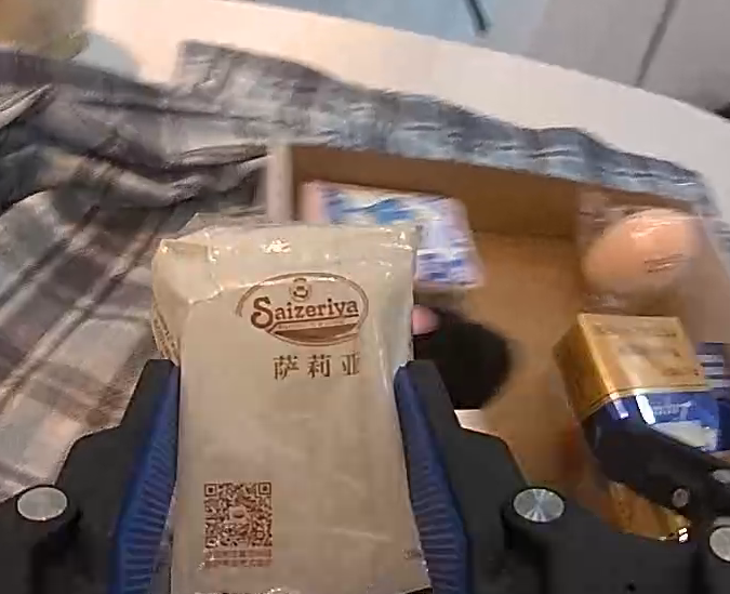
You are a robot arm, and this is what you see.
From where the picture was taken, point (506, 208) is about 31 centimeters away.
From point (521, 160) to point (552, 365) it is 15 centimeters.
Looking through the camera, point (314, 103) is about 36 centimeters away.
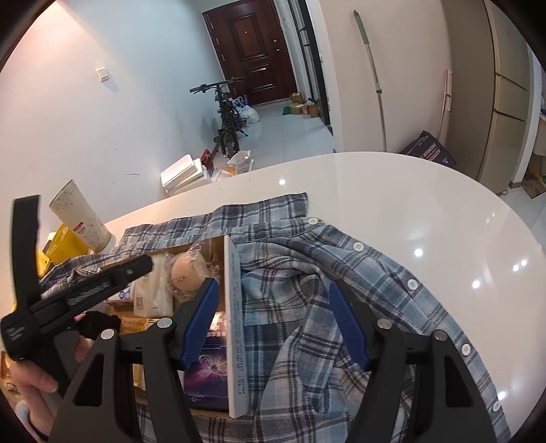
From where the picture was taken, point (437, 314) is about 14 centimeters away.
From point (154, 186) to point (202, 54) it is 238 centimeters.
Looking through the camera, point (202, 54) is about 209 centimeters away.
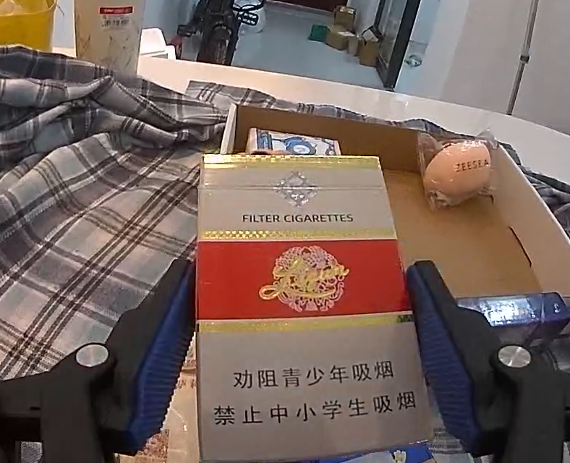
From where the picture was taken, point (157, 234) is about 27 centimeters away.
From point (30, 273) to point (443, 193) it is 30 centimeters.
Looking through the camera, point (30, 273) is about 22 centimeters away.
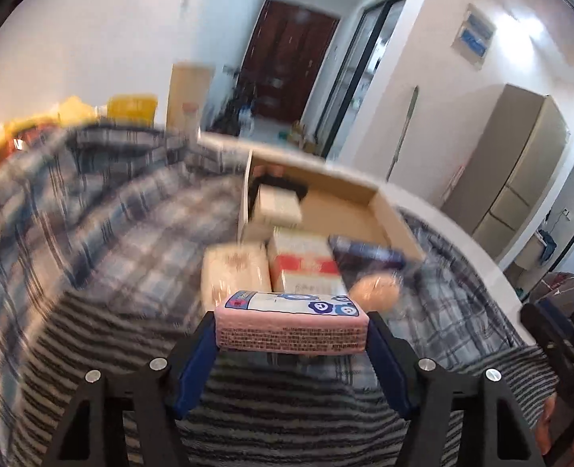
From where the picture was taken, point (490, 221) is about 134 centimeters away.
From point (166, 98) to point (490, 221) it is 230 centimeters.
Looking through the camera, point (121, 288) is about 18 centimeters away.
